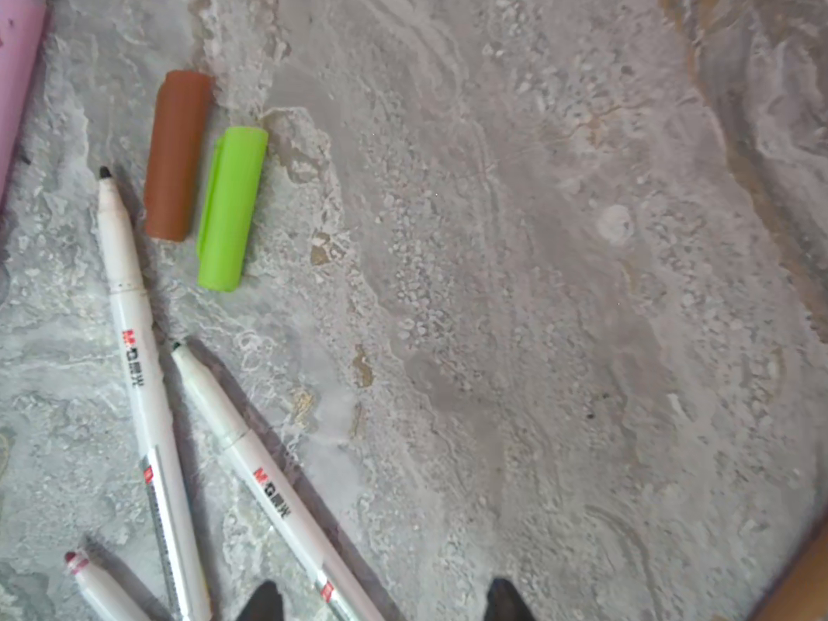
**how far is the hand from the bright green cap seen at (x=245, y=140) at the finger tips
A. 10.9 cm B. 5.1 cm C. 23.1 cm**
A

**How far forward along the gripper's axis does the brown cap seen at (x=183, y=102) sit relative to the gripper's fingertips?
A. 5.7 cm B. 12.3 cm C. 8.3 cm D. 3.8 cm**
C

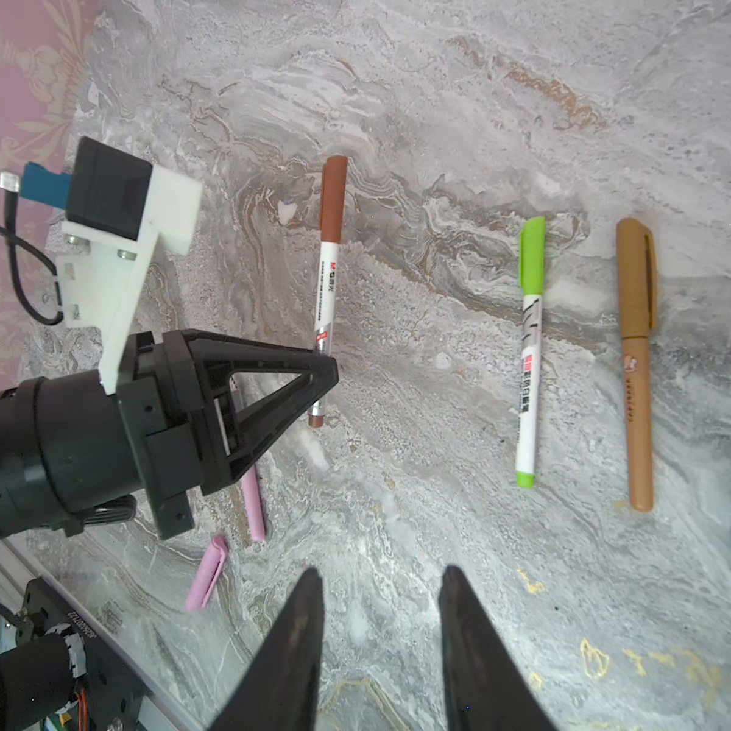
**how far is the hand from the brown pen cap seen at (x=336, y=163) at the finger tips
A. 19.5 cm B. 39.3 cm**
A

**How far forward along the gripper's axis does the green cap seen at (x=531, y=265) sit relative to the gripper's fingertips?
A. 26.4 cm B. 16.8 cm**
B

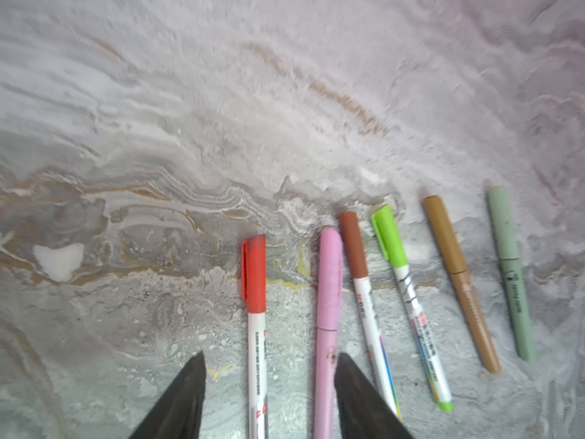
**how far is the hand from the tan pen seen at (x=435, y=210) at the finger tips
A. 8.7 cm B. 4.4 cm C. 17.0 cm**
C

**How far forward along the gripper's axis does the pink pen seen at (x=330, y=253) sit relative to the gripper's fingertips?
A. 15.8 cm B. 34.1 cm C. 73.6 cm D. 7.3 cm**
D

